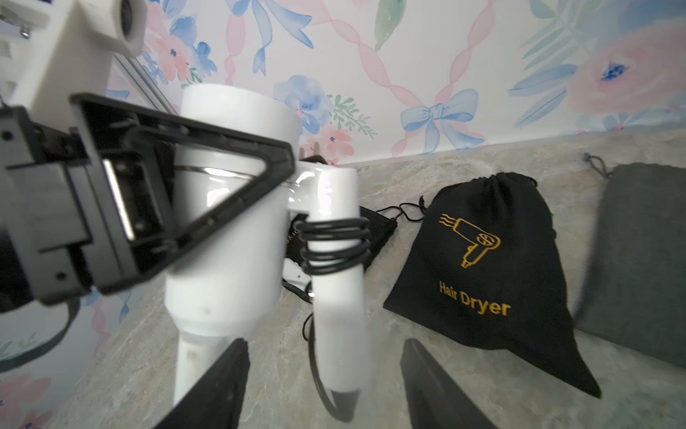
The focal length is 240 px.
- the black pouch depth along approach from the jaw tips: 16.6 centimetres.
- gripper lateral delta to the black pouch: Right by 17.9 centimetres.
